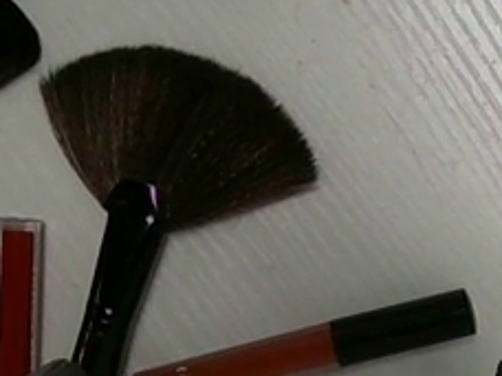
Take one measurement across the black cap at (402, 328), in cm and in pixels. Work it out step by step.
Physical size ≈ 3.8 cm
Edge pixels: (336, 345), (472, 311)
Size in pixels = √((472 - 336)² + (345 - 311)²) = 140 px
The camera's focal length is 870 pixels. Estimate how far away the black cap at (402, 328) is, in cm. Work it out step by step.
Distance from the camera = focal length · physical size / size in pixels = 870 · 3.8 / 140 = 23.6 cm
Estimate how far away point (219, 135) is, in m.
0.239
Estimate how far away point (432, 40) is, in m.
0.235
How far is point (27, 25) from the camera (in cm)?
24.8
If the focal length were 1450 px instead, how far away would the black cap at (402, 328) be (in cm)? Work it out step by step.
Distance from the camera = focal length · physical size / size in pixels = 1450 · 3.8 / 140 = 39.4 cm
